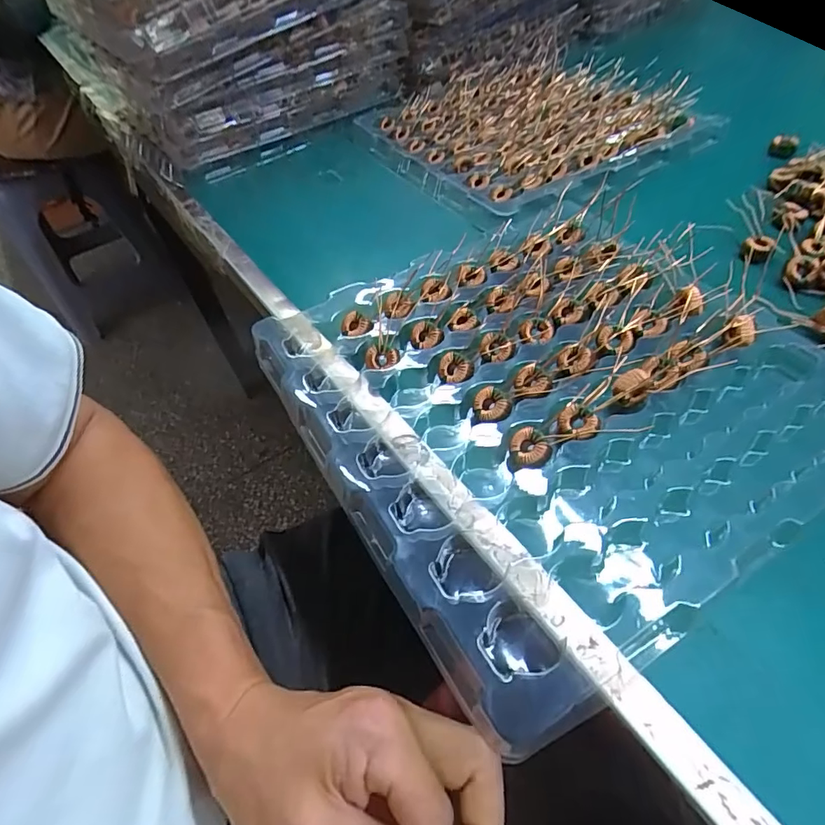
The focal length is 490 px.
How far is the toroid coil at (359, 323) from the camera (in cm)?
34.2
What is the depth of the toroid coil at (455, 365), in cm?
31.0
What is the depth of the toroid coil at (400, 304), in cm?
34.9
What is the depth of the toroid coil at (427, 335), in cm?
33.2
